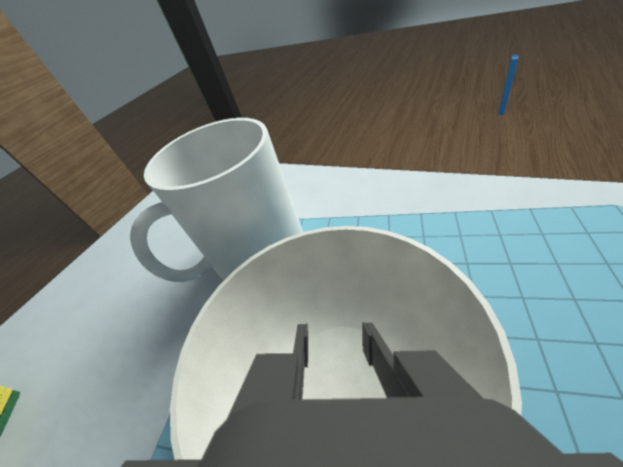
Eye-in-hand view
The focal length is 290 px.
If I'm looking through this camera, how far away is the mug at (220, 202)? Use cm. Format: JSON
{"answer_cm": 18.1}
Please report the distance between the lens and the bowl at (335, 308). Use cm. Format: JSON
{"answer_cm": 20.5}
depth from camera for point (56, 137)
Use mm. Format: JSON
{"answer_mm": 1555}
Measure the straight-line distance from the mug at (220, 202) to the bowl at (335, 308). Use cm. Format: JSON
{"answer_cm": 10.8}
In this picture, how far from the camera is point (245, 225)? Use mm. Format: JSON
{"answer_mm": 199}
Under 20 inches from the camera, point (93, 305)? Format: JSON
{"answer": true}
